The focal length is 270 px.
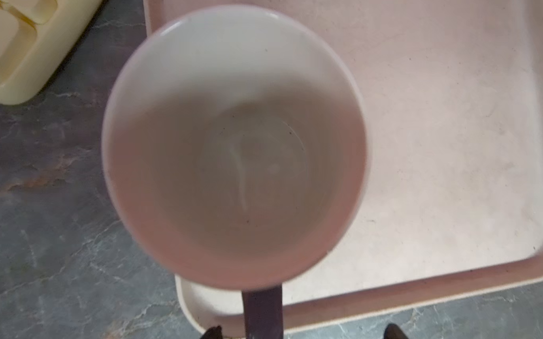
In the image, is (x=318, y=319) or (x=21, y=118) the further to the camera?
(x=21, y=118)

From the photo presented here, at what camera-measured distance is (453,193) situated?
0.18 metres

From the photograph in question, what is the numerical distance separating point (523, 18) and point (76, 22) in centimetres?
30.0

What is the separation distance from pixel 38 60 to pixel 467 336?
0.31m

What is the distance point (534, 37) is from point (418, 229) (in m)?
0.16

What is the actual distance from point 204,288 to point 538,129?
26.0cm

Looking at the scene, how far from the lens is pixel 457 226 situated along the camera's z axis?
17.4 centimetres

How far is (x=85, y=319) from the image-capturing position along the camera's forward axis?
170mm

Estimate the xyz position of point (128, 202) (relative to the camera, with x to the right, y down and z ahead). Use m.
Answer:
(-0.045, 0.010, 0.091)

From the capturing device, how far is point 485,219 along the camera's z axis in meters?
0.17

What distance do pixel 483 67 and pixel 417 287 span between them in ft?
0.52

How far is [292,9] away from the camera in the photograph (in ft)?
0.61

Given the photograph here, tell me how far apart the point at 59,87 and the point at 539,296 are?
355 mm

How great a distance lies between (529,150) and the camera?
17.9 centimetres

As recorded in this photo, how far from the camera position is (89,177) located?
178mm

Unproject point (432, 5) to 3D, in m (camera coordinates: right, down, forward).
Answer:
(0.117, -0.110, 0.187)

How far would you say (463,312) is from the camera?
17.1cm

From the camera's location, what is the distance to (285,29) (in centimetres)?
9.7

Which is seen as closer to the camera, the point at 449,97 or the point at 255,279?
the point at 255,279

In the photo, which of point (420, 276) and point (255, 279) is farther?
point (420, 276)

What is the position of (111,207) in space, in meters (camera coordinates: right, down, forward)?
(-0.097, 0.023, 0.176)

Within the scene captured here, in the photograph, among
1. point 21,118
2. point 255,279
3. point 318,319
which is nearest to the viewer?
point 255,279

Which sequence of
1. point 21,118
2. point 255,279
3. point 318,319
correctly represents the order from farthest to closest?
point 21,118
point 318,319
point 255,279
